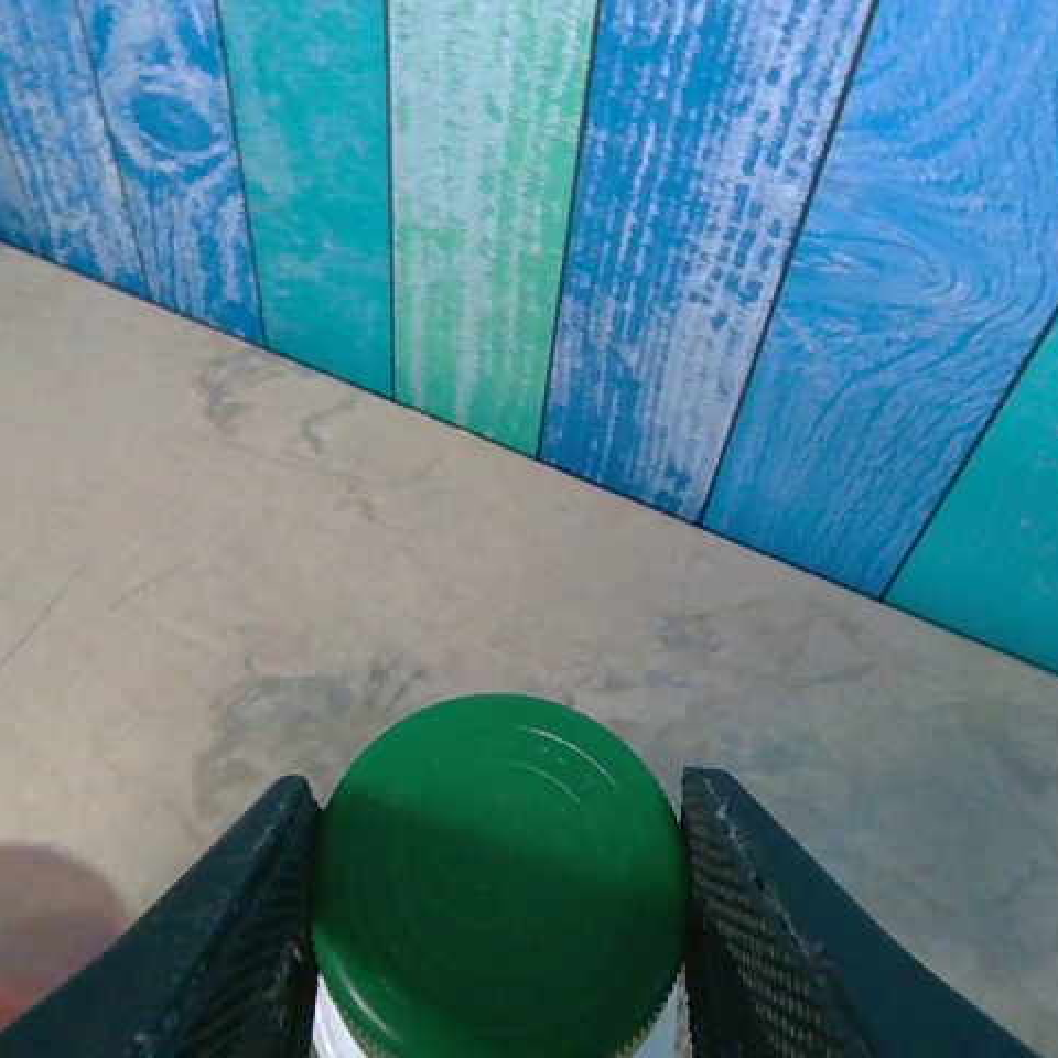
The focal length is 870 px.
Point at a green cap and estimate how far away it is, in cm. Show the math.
Location: (503, 860)
Opposite edges: (316, 876), (686, 876)
Size in pixels = 686 - 316 = 370 px
Real size ≈ 3.7 cm
Distance from the camera = focal length × real size / size in pixels = 870 × 3.7 / 370 = 8.7 cm
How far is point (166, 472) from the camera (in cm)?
44.1
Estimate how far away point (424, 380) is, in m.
0.49
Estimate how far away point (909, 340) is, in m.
0.34
